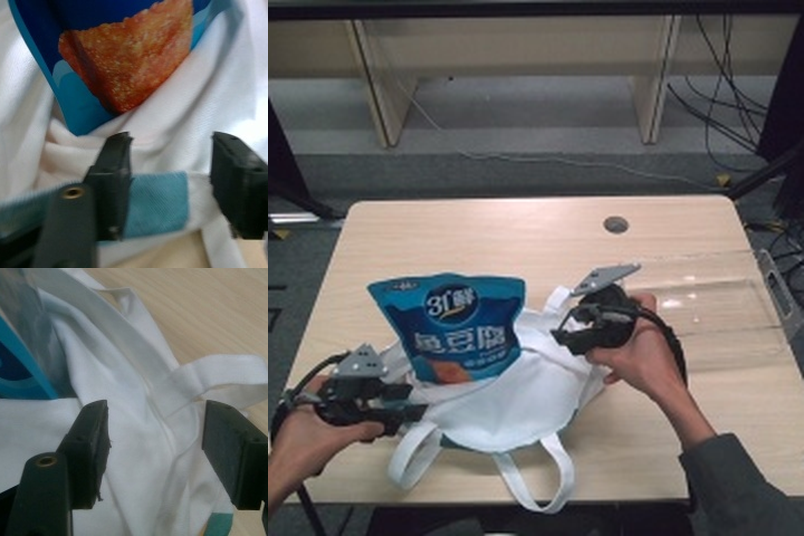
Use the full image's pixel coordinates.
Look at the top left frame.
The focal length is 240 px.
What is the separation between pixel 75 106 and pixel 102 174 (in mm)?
80

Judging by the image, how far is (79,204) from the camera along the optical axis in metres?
0.064

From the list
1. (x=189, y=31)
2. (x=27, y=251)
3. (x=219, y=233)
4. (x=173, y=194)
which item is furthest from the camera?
(x=219, y=233)

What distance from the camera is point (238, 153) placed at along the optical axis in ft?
0.261

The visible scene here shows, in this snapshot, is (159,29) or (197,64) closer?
(159,29)

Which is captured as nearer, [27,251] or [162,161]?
[27,251]

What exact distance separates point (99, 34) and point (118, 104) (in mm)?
52

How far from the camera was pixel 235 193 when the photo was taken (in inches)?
2.99

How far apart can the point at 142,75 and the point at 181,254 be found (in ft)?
0.393

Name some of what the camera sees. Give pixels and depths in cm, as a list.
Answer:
- teal hem [157,202]: 10.8 cm

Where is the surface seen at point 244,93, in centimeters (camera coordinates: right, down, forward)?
(7.9, -2.9, 16.8)

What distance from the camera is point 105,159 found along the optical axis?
0.266 ft

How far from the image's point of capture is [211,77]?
15.1 cm

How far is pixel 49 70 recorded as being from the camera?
4.47 inches

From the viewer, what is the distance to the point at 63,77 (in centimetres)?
12.1

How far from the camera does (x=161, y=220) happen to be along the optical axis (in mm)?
110

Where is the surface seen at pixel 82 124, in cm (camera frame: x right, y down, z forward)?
(-3.3, -0.6, 15.8)

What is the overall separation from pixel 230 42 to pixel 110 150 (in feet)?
0.381
